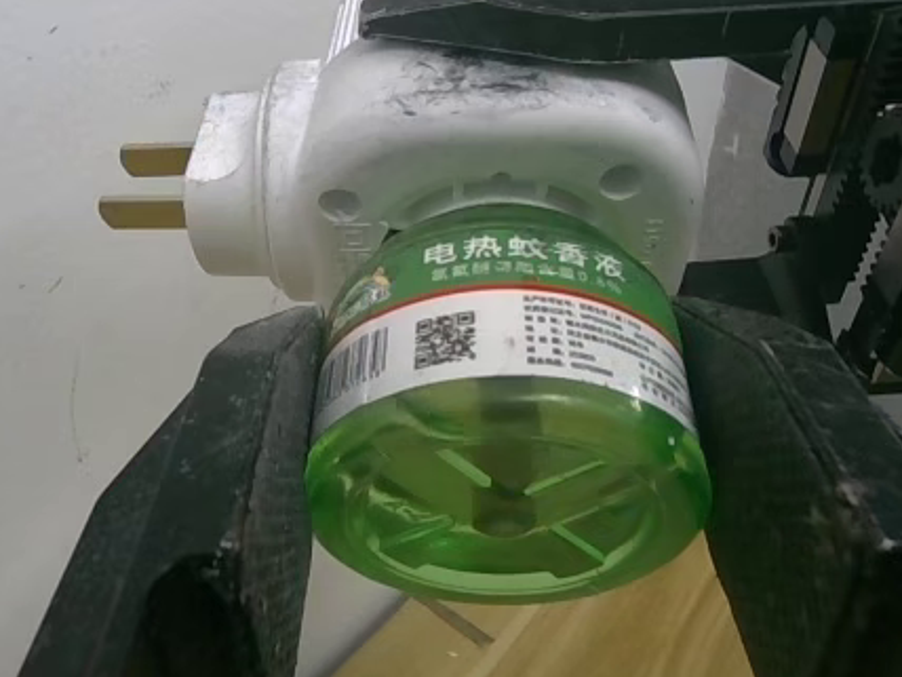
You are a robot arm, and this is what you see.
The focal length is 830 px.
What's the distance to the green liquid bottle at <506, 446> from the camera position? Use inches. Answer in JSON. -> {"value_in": 2.9}
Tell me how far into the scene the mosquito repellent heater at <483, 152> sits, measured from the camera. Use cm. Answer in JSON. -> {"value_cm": 9.1}
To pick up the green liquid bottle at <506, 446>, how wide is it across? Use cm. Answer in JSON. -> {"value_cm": 3.5}
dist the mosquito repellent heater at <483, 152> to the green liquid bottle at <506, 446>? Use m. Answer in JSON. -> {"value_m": 0.033}
